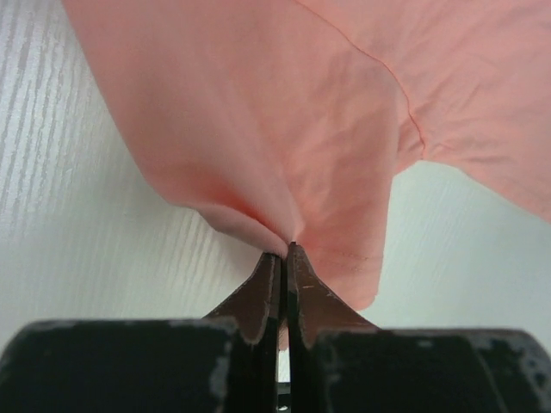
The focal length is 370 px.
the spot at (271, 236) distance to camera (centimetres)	16.3
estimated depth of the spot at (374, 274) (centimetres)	21.1
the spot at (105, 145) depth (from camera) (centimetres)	15.3
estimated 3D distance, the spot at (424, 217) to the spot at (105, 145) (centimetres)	18.5
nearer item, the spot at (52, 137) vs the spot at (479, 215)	spot at (52, 137)
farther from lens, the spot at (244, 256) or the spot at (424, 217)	spot at (424, 217)
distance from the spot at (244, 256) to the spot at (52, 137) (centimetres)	10.1
